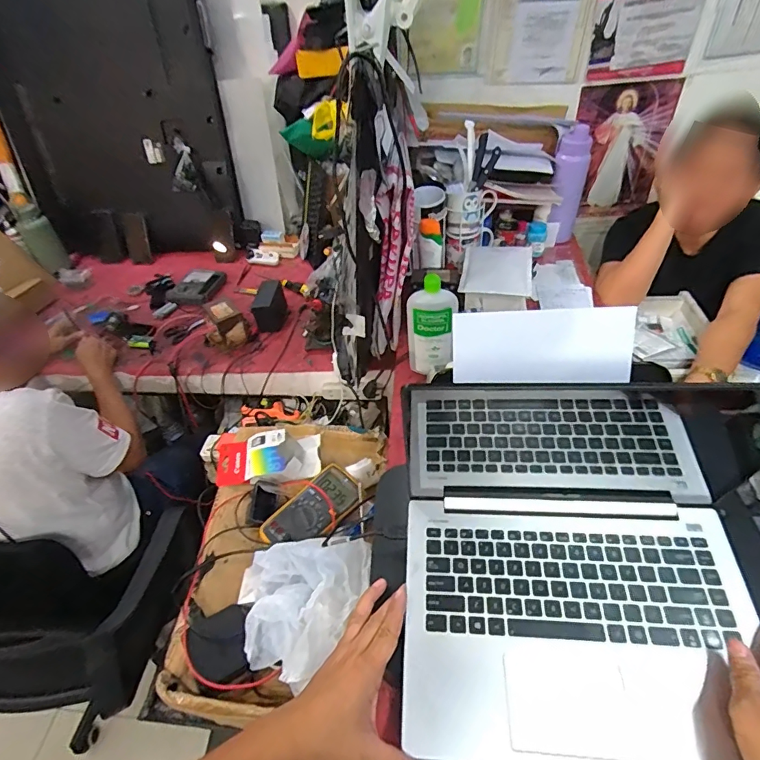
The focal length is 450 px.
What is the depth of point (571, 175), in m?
1.063
